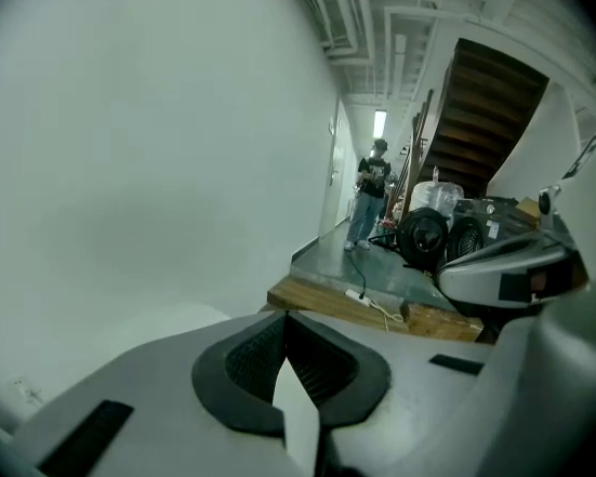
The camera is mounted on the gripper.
> How far into the scene is pixel (406, 282), counting from the camera, in cm?
133 centimetres.
> Length of the straight line joining pixel (406, 282) and pixel (189, 254), in cm?
163 centimetres.
> Does the gap between the lens and pixel (300, 295) exceed 150 centimetres? True or false?
False.
> Pixel (189, 254) nearer to the lens than pixel (352, 242)? True or false?
True.
